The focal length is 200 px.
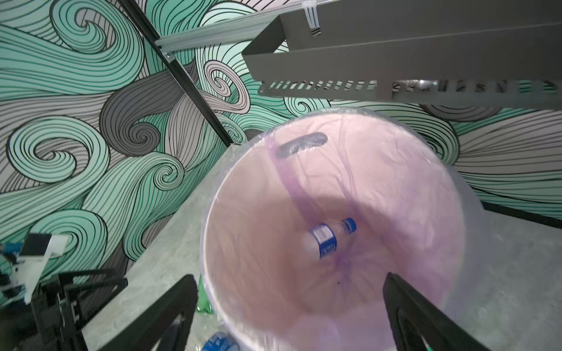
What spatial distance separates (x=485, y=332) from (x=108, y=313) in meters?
0.88

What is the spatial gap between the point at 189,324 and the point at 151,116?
725 mm

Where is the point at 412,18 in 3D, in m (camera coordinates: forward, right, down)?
(0.243, 0.152, -0.178)

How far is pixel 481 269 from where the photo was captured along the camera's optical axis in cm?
13.7

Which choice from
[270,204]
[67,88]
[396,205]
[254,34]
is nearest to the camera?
[396,205]

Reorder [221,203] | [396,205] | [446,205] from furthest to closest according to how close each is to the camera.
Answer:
[396,205] > [221,203] > [446,205]

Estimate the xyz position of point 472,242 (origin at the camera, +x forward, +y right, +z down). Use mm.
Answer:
(144, 134, 47)

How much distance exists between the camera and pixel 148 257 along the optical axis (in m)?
0.64

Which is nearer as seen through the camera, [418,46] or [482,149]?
[418,46]

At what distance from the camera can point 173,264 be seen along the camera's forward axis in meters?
0.59

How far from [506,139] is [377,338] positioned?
39.9cm

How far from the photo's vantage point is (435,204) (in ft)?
0.65

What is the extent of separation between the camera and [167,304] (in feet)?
0.24

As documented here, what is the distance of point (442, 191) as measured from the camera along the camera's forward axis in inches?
7.16

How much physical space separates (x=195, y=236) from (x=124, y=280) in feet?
0.90

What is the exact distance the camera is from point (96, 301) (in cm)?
32.0

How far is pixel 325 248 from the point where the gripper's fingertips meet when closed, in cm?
34.9

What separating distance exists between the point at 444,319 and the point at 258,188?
279mm

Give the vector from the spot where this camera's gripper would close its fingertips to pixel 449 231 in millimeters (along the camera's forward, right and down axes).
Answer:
(65, 130, -6)

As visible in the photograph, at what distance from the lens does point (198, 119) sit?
773mm

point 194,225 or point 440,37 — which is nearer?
point 440,37

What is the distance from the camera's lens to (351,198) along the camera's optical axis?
0.39 m

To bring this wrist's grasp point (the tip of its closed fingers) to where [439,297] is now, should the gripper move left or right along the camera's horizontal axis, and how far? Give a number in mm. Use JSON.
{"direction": "right", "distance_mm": 103}

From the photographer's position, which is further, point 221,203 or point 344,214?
point 344,214

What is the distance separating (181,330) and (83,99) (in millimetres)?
694

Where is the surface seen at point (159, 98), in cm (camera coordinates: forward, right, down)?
(65.2, -42.7, -22.9)

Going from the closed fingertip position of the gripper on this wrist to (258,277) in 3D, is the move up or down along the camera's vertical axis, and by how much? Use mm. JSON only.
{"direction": "down", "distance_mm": 94}
